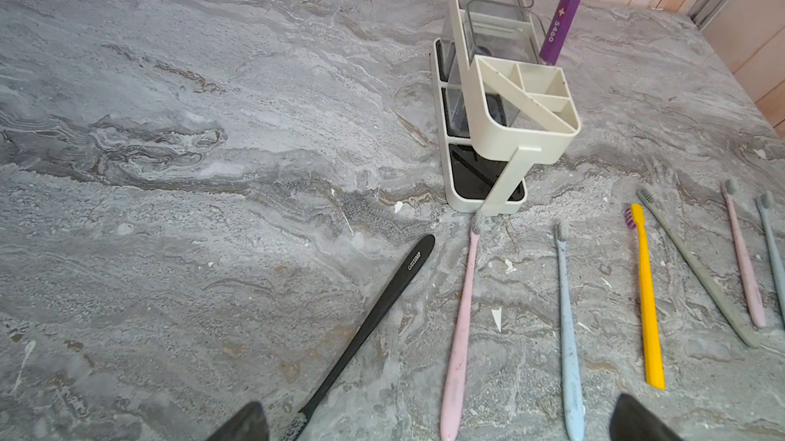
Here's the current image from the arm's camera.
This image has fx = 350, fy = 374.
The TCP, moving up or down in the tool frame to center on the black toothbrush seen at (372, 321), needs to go 10.4 centimeters down.
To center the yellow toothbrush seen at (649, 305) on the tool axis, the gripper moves 19.9 centimeters right and 13.2 centimeters down.
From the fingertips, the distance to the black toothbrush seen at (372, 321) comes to 18.7 centimeters.
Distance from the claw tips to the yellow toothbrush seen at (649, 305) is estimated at 30.8 centimeters.
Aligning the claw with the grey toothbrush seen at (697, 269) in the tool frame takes 27.8 centimeters right and 12.9 centimeters down.
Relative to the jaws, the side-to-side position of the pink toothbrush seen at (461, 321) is 1.9 centimeters right.
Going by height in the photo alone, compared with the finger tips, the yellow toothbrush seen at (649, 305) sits higher.
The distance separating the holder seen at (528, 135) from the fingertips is 20.3 centimeters.
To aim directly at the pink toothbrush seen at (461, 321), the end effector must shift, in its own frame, down.
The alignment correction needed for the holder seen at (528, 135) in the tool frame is 6.6 centimeters right and 2.1 centimeters up.
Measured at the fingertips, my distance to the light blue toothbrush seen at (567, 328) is 24.1 centimeters.
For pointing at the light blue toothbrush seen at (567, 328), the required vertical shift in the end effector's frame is down.
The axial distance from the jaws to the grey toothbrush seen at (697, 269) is 24.4 centimeters.
